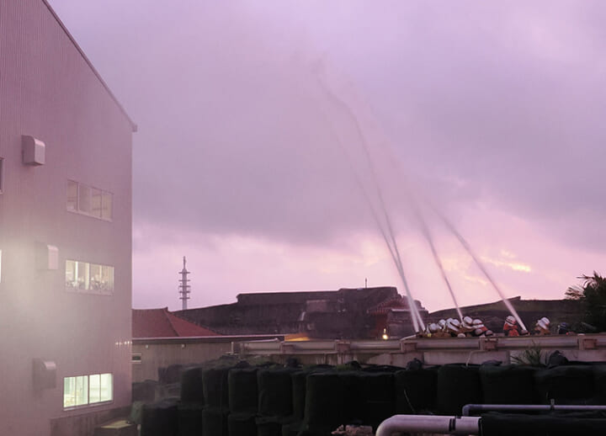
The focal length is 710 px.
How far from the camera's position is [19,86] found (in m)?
31.1

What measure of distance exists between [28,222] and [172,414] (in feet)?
36.5

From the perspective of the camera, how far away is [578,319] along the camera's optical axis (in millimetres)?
30547

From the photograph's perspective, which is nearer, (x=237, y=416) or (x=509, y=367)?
(x=509, y=367)

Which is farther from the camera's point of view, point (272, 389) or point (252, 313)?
point (252, 313)

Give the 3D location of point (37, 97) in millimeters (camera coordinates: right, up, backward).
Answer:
(-12079, 5494, -32312)

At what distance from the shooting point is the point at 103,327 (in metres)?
35.8

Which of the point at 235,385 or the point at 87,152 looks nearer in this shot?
the point at 235,385

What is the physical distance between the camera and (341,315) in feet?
209

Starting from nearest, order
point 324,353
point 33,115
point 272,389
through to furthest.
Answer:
point 272,389 < point 324,353 < point 33,115

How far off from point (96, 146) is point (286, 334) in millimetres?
31582

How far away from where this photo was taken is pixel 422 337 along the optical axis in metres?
24.2

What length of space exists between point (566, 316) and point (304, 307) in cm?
3209

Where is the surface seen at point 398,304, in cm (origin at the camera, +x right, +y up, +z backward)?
(850, -767, -6319)

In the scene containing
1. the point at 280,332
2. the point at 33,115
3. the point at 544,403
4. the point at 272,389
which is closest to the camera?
the point at 544,403

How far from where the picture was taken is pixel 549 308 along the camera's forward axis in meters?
42.8

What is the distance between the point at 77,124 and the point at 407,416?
111 feet

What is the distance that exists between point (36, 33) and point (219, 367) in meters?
18.1

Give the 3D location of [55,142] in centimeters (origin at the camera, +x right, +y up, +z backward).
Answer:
(-1165, 354, -3338)

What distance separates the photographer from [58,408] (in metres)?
32.0

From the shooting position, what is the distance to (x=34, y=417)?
3030 cm

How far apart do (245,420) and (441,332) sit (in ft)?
23.7

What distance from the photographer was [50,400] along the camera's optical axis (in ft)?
103
